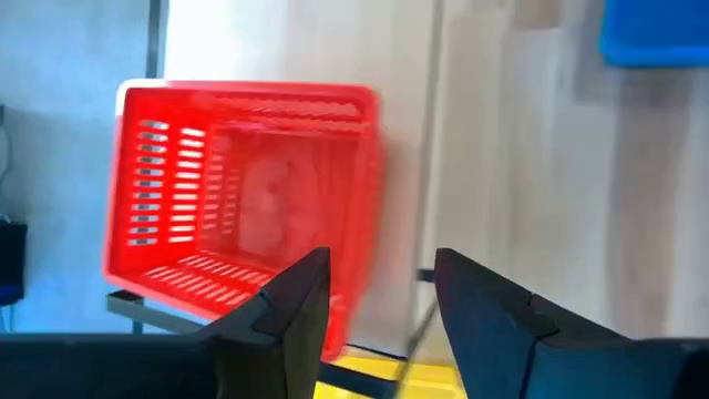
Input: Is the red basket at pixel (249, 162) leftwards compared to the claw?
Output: yes
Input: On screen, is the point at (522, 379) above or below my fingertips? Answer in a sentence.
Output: The point at (522, 379) appears below the fingertips in the photo.
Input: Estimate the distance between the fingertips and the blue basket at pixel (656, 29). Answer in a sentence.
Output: The blue basket at pixel (656, 29) lies roughly 25.7 centimetres from the fingertips.
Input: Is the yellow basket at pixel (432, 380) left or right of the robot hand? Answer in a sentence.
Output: Relative to my fingers, the yellow basket at pixel (432, 380) is on my right.
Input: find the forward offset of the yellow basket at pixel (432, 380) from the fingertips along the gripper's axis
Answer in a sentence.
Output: Along where the gripper points, the separation between its tips and the yellow basket at pixel (432, 380) is 12.9 centimetres.
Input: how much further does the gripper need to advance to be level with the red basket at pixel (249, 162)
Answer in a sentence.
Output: In the pointing direction, the distance still to close between the jaws and the red basket at pixel (249, 162) is 13.0 centimetres.
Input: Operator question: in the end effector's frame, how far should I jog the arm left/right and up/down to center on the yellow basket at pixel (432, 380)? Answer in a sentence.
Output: The alignment correction needed for the yellow basket at pixel (432, 380) in the gripper's own frame is 5.1 centimetres to the right and 18.1 centimetres down.
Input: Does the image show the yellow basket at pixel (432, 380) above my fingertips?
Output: No.
